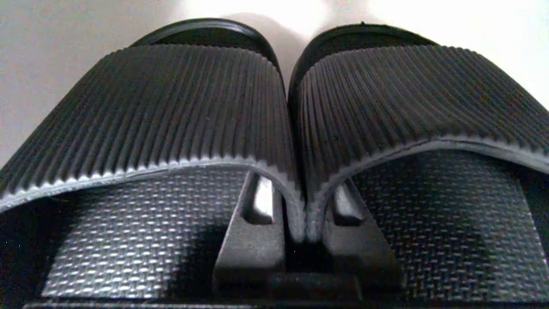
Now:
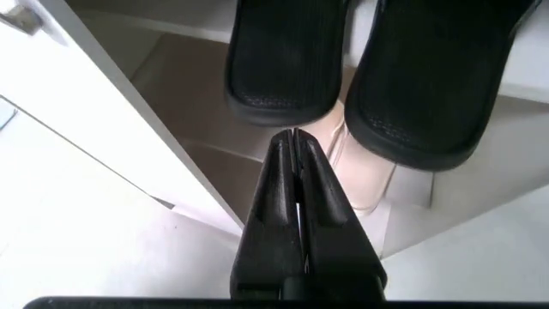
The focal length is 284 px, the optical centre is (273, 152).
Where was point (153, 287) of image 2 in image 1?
out of view
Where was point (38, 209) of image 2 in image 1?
out of view
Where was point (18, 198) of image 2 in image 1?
out of view
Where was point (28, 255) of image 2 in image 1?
out of view
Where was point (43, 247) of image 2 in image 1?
out of view
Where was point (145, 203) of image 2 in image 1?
out of view
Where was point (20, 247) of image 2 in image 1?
out of view
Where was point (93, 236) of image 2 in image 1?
out of view
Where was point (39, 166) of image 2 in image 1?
out of view
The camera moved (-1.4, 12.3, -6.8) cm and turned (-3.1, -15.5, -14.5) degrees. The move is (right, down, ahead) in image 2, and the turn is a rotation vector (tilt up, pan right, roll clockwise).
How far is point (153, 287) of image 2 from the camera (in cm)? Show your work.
Same point in image 1: out of view, so can't triangulate
Depth ≈ 76.9 cm
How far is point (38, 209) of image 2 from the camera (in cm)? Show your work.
Same point in image 1: out of view, so can't triangulate
Depth ≈ 91.7 cm
